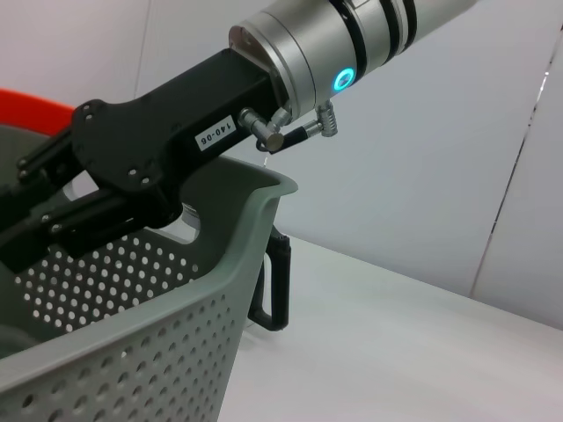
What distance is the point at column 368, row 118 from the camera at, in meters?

0.874 m

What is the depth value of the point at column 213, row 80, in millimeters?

256 mm

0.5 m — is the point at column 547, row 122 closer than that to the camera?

nope

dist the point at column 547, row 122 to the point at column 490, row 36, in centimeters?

15.2 cm

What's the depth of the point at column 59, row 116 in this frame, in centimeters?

37.5 cm

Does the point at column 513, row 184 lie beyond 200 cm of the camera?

nope

